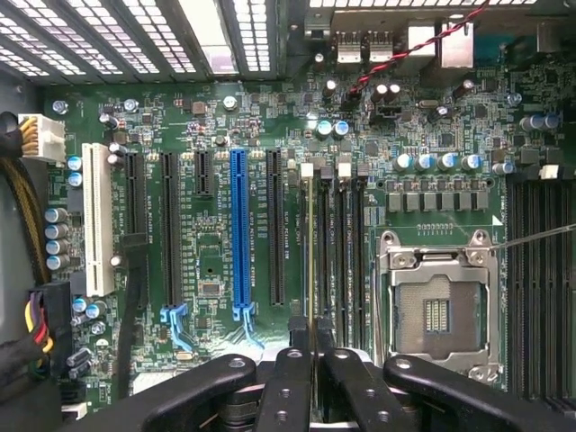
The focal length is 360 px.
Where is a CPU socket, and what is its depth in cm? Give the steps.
Position in the image: (443, 305)
Endpoints: (384, 309), (499, 304)
Size in the image = √((499 − 384)² + (309 − 304)²) = 115 px
Physical size ≈ 7.1 cm
Depth = focal length × physical size ÷ size in the image = 360 × 7.1 ÷ 115 = 22.2 cm
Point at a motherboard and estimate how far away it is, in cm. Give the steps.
Position in the image: (273, 202)
Endpoints: (53, 248), (506, 225)
Size in the image = √((506 − 53)² + (248 − 225)²) = 454 px
Physical size ≈ 27.1 cm
Depth = focal length × physical size ÷ size in the image = 360 × 27.1 ÷ 454 = 21.5 cm
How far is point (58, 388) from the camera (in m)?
0.191
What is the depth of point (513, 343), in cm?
21.4
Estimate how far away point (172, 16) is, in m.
0.143
